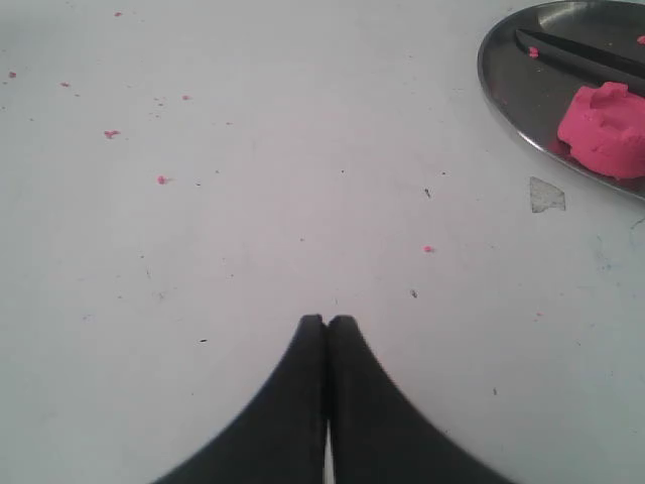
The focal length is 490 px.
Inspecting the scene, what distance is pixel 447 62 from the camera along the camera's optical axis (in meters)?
0.41

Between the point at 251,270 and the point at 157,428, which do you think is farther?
the point at 251,270

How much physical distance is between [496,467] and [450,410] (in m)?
0.03

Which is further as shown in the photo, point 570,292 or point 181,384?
point 570,292

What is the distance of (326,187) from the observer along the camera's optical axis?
30.6 cm

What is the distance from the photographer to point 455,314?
0.25 meters

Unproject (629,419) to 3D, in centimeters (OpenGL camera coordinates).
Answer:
(13.2, -8.6, -21.5)

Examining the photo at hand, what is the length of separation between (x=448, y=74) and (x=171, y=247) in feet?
0.85

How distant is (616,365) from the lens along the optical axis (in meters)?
0.23

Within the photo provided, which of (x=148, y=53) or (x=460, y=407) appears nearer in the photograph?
(x=460, y=407)

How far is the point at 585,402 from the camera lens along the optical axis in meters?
0.22

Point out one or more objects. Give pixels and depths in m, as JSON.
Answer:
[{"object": "small torn scrap", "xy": [547, 196], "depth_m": 0.307}, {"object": "pink dough", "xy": [606, 130], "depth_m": 0.303}, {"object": "white table", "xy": [162, 178], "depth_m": 0.307}]

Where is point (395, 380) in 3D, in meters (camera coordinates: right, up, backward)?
(0.033, -0.072, -0.223)

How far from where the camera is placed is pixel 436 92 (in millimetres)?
381

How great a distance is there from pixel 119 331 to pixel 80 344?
0.057ft

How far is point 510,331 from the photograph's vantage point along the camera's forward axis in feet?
0.79

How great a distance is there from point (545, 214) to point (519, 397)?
0.12 metres

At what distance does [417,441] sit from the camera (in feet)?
0.22
